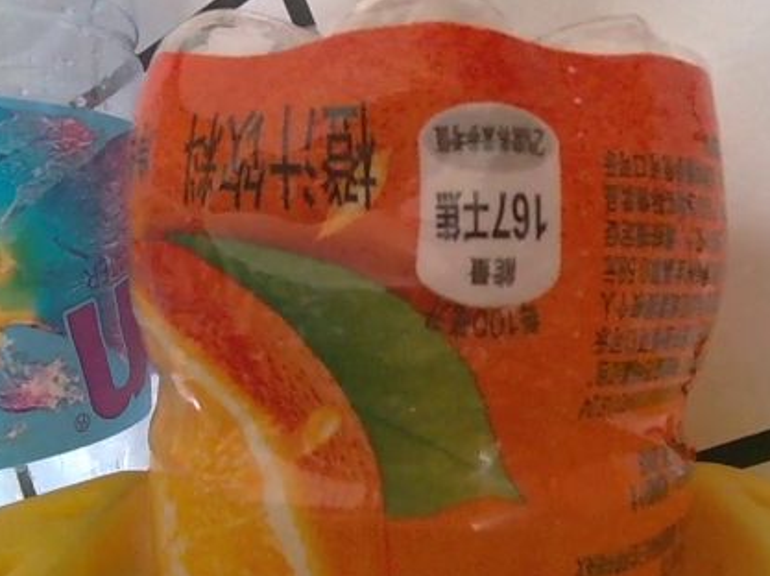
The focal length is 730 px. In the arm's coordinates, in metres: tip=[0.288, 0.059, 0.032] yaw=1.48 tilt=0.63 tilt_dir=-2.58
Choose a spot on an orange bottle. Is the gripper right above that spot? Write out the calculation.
Orange bottle: at (420, 396)
Spot straight below the gripper: (416, 505)
Error right in the picture ≈ 0.015 m
Error up in the picture ≈ 0.021 m
Picture right, in the arm's axes = (cos(yaw), sin(yaw)) = (cos(1.48), sin(1.48)) = (0.091, 0.996)
Picture up, in the arm's axes = (-sin(yaw), cos(yaw)) = (-0.996, 0.091)
Move = error right × picture right + error up × picture up = 0.015 × (0.091, 0.996) + 0.021 × (-0.996, 0.091) = (-0.020, 0.017) m
Target = tip + move = (0.288, 0.059) + (-0.020, 0.017) = (0.268, 0.076) m
Distance to move = √((-0.020)² + 0.017²) = 0.026 m
Lined up (within 0.02 m)? 0.026 ≥ 0.02, so no
